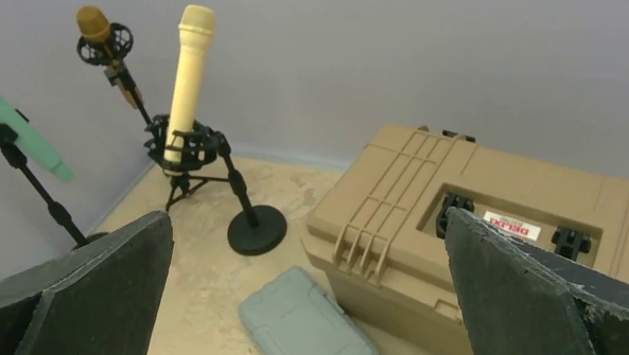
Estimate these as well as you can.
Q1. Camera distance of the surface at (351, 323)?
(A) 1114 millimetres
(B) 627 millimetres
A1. B

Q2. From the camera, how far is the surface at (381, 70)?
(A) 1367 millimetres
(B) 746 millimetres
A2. B

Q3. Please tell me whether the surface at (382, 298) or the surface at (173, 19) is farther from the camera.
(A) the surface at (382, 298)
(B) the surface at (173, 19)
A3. B

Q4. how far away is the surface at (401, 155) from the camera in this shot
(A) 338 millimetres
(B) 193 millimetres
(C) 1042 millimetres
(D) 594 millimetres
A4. D

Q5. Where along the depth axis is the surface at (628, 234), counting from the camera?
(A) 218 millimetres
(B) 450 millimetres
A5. B

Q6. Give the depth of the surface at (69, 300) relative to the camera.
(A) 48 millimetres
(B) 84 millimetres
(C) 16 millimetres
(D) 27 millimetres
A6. B

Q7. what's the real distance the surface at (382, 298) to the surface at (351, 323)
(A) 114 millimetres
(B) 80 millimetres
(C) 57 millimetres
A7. B

